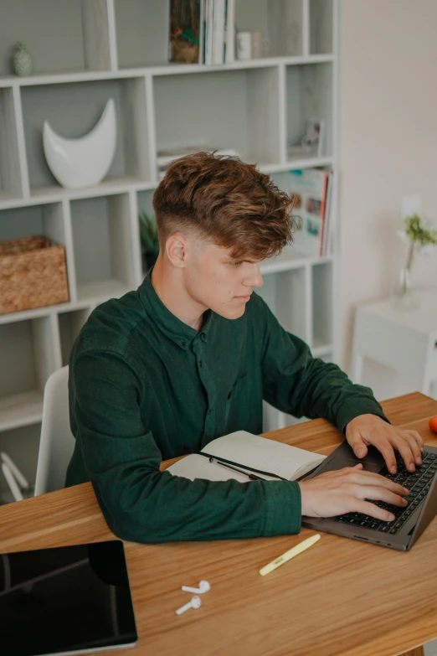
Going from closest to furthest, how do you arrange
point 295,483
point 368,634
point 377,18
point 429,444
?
1. point 368,634
2. point 295,483
3. point 429,444
4. point 377,18

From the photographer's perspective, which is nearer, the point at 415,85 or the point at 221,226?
the point at 221,226

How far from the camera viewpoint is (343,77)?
114 inches

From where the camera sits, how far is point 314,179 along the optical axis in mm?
2945

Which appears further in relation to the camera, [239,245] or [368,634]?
[239,245]

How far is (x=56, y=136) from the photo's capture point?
8.22ft

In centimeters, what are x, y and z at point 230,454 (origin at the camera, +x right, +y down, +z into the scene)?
(2, 24, 150)

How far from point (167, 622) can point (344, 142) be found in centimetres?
223

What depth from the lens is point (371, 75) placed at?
2967mm

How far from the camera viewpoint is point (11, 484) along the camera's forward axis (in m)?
2.68

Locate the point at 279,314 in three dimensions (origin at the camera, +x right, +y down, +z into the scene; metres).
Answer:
(0.25, -0.05, 3.24)

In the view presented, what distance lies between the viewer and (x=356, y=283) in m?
3.18

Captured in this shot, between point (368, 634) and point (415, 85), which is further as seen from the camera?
point (415, 85)

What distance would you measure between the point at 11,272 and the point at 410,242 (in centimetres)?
144

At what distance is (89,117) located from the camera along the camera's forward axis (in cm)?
273

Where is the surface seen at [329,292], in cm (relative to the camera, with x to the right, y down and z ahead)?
(43, -14, 311)

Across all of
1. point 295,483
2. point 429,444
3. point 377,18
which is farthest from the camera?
point 377,18

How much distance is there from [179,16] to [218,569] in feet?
6.51

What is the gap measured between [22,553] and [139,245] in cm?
156

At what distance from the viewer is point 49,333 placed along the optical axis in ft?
8.59

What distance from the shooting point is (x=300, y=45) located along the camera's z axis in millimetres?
2779

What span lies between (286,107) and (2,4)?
1.11m

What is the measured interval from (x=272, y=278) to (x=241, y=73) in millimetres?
806
